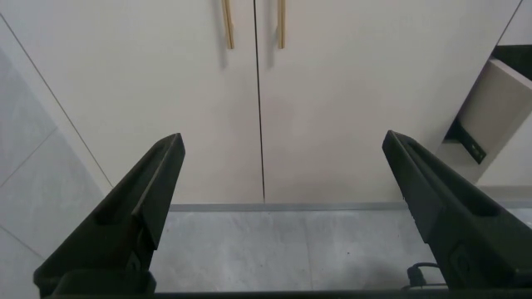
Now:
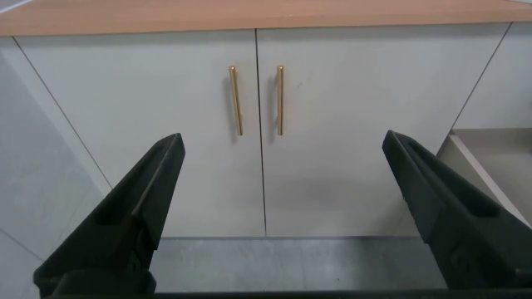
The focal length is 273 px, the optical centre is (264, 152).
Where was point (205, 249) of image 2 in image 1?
[195, 221]
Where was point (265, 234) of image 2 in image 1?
[263, 201]
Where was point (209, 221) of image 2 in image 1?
[198, 182]
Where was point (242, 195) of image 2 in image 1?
[235, 145]
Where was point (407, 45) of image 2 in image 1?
out of view
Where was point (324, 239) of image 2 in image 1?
[331, 210]
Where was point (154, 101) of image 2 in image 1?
[121, 2]
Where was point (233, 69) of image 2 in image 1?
out of view
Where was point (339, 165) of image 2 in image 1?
[352, 102]
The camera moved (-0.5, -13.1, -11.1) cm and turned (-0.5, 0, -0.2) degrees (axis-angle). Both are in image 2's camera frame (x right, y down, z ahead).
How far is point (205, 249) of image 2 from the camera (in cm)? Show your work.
Same point in image 1: (195, 221)
Lens distortion: small
With the camera's turn undone = (195, 221) rotated by (0.5, 0, 0.2) degrees = (195, 218)
Disparity in y = 218 - 249 = -31 px
Pixels from centre = 218 - 152 = 66 px
Depth = (focal length · move down - pixels from centre · move ahead) / disparity = (273 · (-13.1) - 66 · (-11.1)) / (-31) = (-3576.3 - (-732.6)) / (-31) = -2843.7 / (-31) = 91.7 cm
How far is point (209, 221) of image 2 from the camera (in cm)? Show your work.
Same point in image 1: (198, 182)
Lens distortion: small
With the camera's turn undone = (198, 182) rotated by (0.5, 0, 0.2) degrees = (198, 179)
Disparity in y = 179 - 221 = -42 px
Pixels from centre = 179 - 152 = 27 px
Depth = (focal length · move down - pixels from centre · move ahead) / disparity = (273 · (-13.1) - 27 · (-11.1)) / (-42) = (-3576.3 - (-299.7)) / (-42) = -3276.6 / (-42) = 78.0 cm
